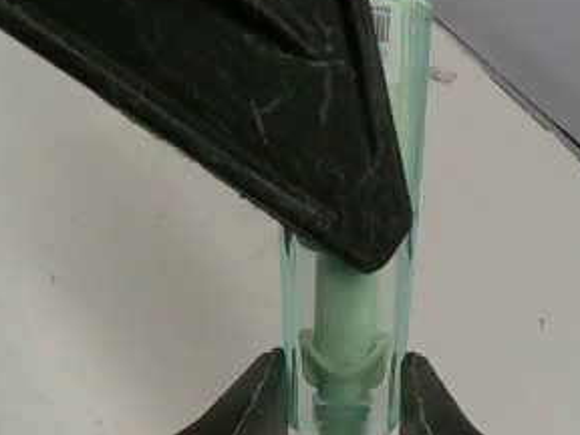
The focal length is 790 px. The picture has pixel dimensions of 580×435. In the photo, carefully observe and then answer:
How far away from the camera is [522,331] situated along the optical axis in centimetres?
50.9

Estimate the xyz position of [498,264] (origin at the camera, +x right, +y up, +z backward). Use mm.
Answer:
(148, -34, -548)

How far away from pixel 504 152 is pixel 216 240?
27.1cm

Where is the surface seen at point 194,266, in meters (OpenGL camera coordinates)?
(-0.057, -0.031, -0.486)

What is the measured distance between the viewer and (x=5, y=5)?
108 millimetres

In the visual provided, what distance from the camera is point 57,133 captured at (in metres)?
0.539

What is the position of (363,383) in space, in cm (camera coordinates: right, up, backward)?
(1.3, -3.0, -14.1)

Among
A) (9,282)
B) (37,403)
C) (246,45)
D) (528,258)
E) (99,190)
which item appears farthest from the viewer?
(528,258)

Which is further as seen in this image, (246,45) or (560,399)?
(560,399)

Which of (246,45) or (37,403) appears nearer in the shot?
(246,45)

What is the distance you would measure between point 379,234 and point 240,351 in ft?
1.087

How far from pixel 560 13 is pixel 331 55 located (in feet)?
2.060

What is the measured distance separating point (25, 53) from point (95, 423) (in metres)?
0.299

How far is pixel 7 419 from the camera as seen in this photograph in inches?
15.49

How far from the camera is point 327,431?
0.144 m

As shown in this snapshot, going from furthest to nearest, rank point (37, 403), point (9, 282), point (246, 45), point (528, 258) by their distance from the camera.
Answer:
point (528, 258) → point (9, 282) → point (37, 403) → point (246, 45)

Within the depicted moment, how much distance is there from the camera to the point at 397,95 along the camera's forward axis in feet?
0.439

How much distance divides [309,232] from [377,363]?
30mm

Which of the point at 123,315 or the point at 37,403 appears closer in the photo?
the point at 37,403

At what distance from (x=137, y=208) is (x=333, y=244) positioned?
0.394 m

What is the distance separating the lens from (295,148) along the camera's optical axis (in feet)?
0.414

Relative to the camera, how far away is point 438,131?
0.641 meters

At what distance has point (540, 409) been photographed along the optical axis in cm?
46.6
